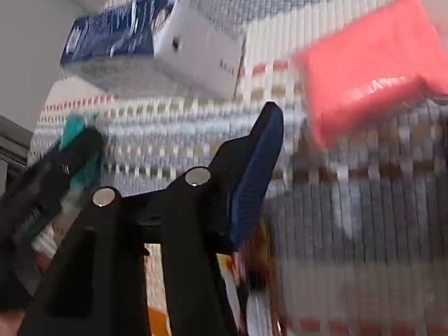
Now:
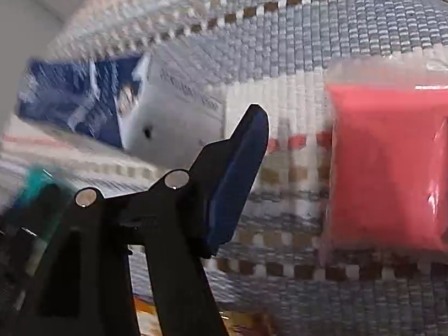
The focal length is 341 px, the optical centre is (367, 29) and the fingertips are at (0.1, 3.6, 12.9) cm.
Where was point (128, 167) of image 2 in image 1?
[158, 105]
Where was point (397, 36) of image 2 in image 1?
out of view
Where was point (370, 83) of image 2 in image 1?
[366, 9]
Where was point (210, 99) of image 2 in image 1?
[233, 33]
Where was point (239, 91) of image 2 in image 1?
[258, 27]
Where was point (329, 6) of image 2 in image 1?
out of view
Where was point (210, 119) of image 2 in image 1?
[231, 46]
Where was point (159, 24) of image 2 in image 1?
out of view
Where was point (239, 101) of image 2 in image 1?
[257, 35]
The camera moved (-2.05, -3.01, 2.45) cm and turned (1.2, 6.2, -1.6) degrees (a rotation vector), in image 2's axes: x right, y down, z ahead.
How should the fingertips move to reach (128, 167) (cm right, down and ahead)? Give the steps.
In image 1: (158, 105)
Lens distortion: too large to triangulate
Depth by eye: about 14.6 cm
Right of the camera: about -13.6 cm
Down from the camera: about 7.8 cm
Offset = (right, down, depth) - fingertips = (-13.6, 7.8, 14.6) - (0.1, 3.6, 12.9) = (-13.7, 4.2, 1.7) cm
Between the fingers? no
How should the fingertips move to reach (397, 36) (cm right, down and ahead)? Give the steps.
In image 1: out of view, so can't triangulate
Depth by eye: about 15.2 cm
Right of the camera = (x - centre x) * depth / focal length = (397 - 367) * 15.2 / 341 = 1.3 cm
Down from the camera = (y - centre y) * depth / focal length = (36 - 29) * 15.2 / 341 = 0.3 cm
Offset = (right, down, depth) - fingertips = (1.3, 0.3, 15.2) - (0.1, 3.6, 12.9) = (1.2, -3.3, 2.3) cm
Between the fingers? no
